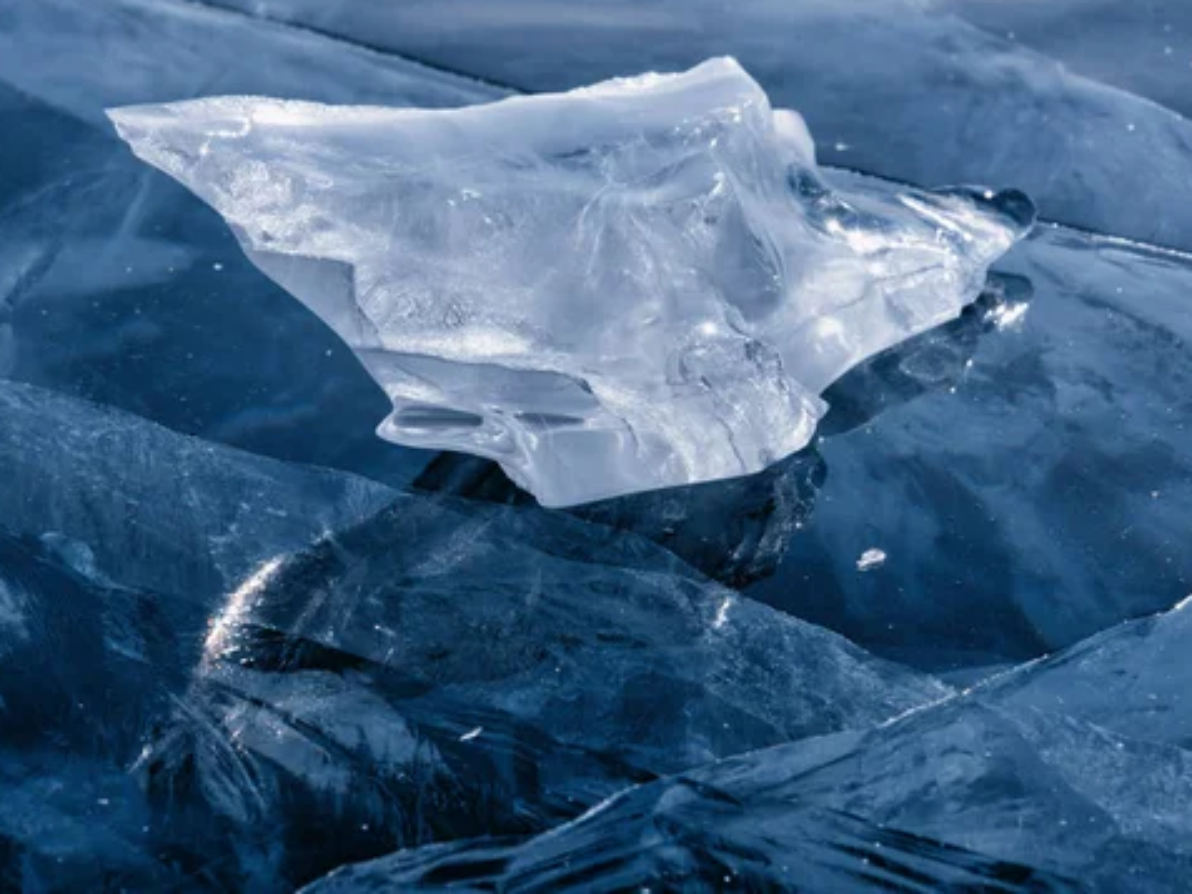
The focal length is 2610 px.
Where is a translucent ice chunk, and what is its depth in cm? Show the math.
Location: (584, 264)
Edge pixels: (118, 128), (967, 301)
Apparent size = sqrt((967 - 118)**2 + (301 - 128)**2) = 866 px
Physical size ~ 36.0 cm
Distance = focal length * physical size / apparent size = 2610 * 36.0 / 866 = 108.5 cm
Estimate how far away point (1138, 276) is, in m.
1.26
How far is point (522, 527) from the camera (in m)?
1.05
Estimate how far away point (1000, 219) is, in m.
1.26
